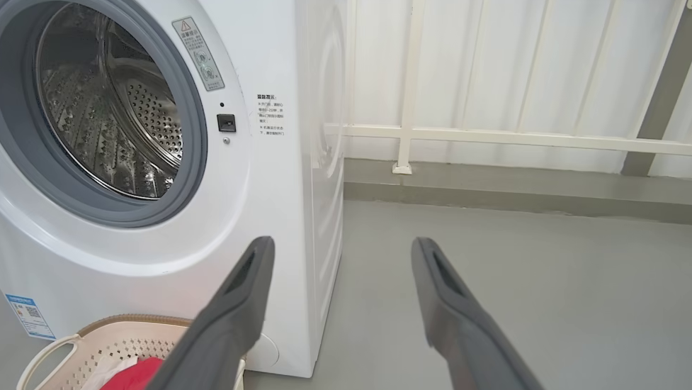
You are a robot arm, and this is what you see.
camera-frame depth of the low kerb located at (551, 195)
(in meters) 1.27
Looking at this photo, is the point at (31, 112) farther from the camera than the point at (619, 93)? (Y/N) N
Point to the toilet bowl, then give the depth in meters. not in the image
